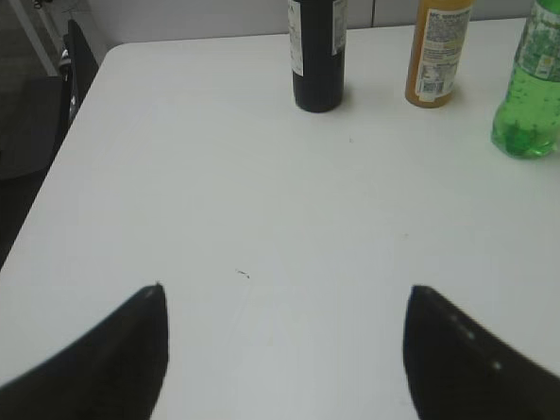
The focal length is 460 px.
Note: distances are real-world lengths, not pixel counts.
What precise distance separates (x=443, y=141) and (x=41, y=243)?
0.407m

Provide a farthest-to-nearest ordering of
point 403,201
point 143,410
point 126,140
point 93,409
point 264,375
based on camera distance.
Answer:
point 126,140
point 403,201
point 264,375
point 143,410
point 93,409

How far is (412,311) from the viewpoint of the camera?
0.374ft

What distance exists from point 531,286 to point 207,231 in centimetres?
27.3

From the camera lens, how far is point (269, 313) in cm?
37.2

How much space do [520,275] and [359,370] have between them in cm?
15.2

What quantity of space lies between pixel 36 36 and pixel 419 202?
1510 millimetres

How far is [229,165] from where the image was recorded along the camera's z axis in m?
0.486

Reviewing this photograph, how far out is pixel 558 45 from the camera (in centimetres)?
35.4

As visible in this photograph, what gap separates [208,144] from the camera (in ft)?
1.675

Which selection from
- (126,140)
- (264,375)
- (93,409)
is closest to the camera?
(93,409)

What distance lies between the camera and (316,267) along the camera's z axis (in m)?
0.395

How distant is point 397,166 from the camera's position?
0.463m

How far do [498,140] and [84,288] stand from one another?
0.408 meters

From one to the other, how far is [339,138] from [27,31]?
1.400 meters

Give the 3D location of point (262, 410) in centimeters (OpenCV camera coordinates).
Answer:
(-1.2, 13.8, 32.6)

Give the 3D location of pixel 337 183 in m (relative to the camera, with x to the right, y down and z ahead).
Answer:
(0.057, -0.026, 0.455)

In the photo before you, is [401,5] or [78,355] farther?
[401,5]

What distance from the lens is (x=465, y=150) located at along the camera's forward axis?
469 mm

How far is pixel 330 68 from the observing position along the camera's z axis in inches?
19.35

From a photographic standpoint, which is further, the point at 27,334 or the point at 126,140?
the point at 126,140

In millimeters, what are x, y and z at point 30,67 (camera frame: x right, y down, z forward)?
(-1017, -582, 1883)

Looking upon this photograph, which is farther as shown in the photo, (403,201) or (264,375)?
(403,201)
